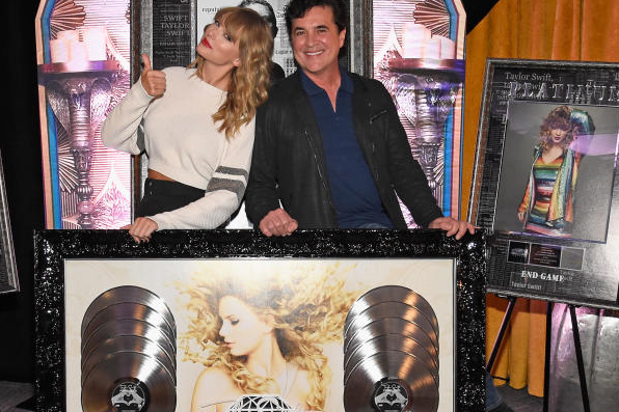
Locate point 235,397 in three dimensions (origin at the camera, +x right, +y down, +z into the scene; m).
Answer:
(-0.19, 0.48, 1.94)

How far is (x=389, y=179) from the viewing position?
246 cm

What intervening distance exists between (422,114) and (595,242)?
71cm

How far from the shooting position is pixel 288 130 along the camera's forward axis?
234cm

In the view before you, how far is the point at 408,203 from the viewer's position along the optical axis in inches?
94.0

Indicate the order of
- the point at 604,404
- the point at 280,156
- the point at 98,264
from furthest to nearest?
the point at 604,404, the point at 280,156, the point at 98,264

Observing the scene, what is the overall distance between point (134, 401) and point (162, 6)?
1.39 meters

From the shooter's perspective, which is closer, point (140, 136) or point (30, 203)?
point (140, 136)

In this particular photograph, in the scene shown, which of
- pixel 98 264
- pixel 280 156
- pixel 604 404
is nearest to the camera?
pixel 98 264

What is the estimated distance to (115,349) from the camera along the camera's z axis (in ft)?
6.30

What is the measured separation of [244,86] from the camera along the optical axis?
226 cm

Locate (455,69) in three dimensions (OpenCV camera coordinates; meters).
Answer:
(0.52, -0.49, 2.74)

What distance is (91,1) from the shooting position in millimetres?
2660

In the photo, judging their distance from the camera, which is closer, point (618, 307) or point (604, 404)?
point (618, 307)

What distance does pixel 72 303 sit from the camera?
1915 millimetres

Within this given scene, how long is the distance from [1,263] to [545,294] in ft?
5.82

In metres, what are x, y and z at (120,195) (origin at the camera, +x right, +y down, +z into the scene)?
(-0.68, -0.04, 2.71)

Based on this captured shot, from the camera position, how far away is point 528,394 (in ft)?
11.7

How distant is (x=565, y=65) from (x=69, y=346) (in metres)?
1.76

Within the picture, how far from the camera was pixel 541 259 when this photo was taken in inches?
101

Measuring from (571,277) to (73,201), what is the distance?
1.71m

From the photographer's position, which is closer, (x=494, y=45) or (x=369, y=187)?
(x=369, y=187)

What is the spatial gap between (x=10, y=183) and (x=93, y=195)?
0.90 metres
